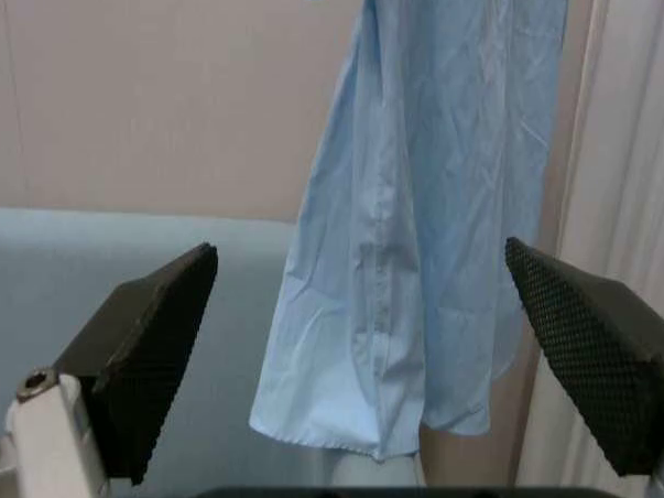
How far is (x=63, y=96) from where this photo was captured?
0.643 meters

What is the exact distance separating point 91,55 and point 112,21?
60 mm

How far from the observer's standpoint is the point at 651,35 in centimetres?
60.4

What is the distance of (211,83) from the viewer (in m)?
0.670

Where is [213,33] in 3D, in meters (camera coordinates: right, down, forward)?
(-0.218, -0.297, 0.656)

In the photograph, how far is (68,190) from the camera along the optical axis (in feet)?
2.210

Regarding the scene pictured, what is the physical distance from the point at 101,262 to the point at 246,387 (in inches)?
11.68

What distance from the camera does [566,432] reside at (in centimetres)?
77.8

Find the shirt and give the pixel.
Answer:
(422, 244)

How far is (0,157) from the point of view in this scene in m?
0.648

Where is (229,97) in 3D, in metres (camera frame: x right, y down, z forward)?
(-0.194, -0.215, 0.677)

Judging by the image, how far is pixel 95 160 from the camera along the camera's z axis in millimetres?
670

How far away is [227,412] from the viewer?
2.134 ft

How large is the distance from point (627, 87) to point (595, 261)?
25.4 cm

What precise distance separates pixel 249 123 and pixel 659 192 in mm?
721
